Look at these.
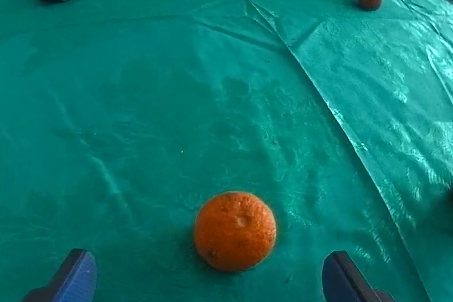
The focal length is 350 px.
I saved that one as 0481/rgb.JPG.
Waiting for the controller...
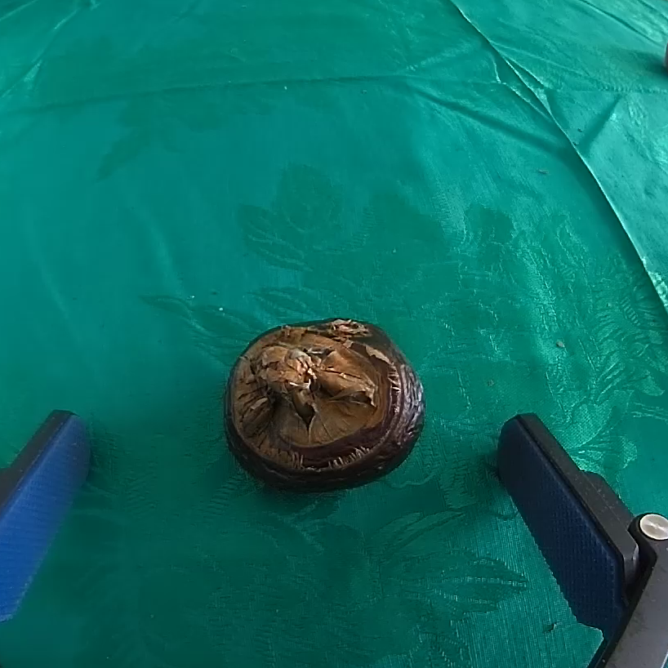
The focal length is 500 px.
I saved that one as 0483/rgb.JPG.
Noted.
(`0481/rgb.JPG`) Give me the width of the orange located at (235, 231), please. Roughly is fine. 3 cm.
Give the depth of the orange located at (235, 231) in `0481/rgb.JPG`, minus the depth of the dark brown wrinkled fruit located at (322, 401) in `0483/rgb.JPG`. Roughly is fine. 3 cm.
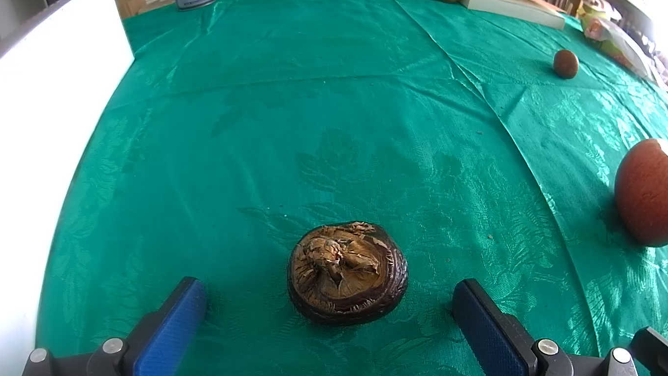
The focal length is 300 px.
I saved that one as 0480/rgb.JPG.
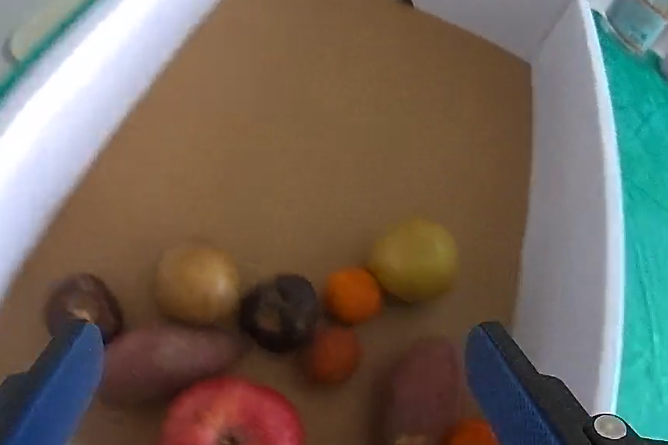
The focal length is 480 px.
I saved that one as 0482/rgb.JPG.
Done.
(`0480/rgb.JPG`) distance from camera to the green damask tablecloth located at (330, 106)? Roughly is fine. 18 cm.
